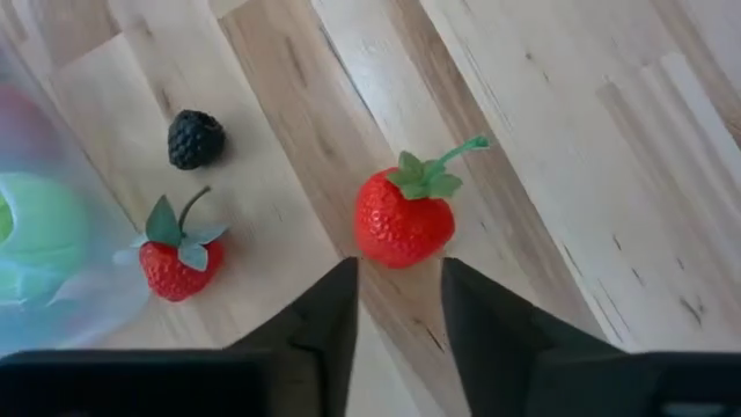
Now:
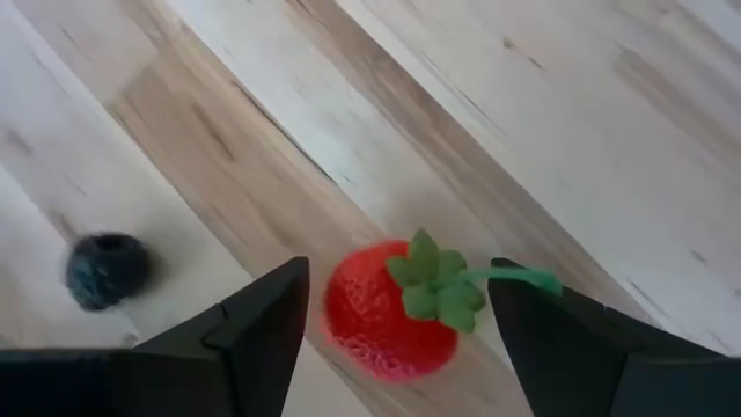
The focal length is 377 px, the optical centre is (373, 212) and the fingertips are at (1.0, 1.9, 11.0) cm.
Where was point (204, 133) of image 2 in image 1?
[288, 60]
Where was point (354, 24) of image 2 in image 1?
[422, 10]
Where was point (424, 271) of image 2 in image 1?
[414, 175]
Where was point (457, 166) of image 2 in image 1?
[468, 134]
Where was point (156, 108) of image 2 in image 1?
[257, 31]
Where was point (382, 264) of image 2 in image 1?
[386, 178]
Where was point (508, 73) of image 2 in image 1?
[524, 79]
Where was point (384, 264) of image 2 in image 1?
[387, 176]
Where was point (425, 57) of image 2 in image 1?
[468, 51]
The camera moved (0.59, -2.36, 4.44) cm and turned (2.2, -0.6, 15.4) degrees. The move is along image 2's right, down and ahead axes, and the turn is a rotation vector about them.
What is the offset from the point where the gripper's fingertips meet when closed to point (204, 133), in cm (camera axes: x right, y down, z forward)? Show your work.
Match in image 1: (288, 60)
Lens distortion: small
Without the rotation = (288, 60) rotated by (-2.2, 0.6, -15.4) degrees = (258, 104)
Parallax in x = 258 - 204 = 54 px
Pixels from centre = 258 - 373 = -115 px
Depth = (focal length × move right - pixels from centre × move ahead) / parallax = (377 × 0.59 - (-115) × 4.44) / 54 = (222.43 - (-510.6)) / 54 = 733.03 / 54 = 13.6 cm
Right of the camera = (x - centre x) × depth / focal length = (204 - 373) × 13.6 / 377 = -6.1 cm
Down from the camera = (y - centre y) × depth / focal length = (133 - 212) × 13.6 / 377 = -2.8 cm
From the fingertips = (right, down, depth) - fingertips = (-6.1, -2.8, 13.6) - (1.0, 1.9, 11.0) = (-7.1, -4.7, 2.6) cm
Between the fingers? no
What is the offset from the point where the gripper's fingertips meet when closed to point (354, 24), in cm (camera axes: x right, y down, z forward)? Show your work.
Match in image 1: (422, 10)
Lens distortion: small
Without the rotation = (422, 10) rotated by (-2.2, 0.6, -15.4) degrees = (372, 22)
Parallax in x = 372 - 354 = 18 px
Pixels from centre = 372 - 373 = -1 px
Depth = (focal length × move right - pixels from centre × move ahead) / parallax = (377 × 0.59 - (-1) × 4.44) / 18 = (222.43 - (-4.44)) / 18 = 226.87 / 18 = 12.6 cm
Right of the camera = (x - centre x) × depth / focal length = (354 - 373) × 12.6 / 377 = -0.6 cm
Down from the camera = (y - centre y) × depth / focal length = (24 - 212) × 12.6 / 377 = -6.3 cm
From the fingertips = (right, down, depth) - fingertips = (-0.6, -6.3, 12.6) - (1.0, 1.9, 11.0) = (-1.6, -8.2, 1.6) cm
Between the fingers? no
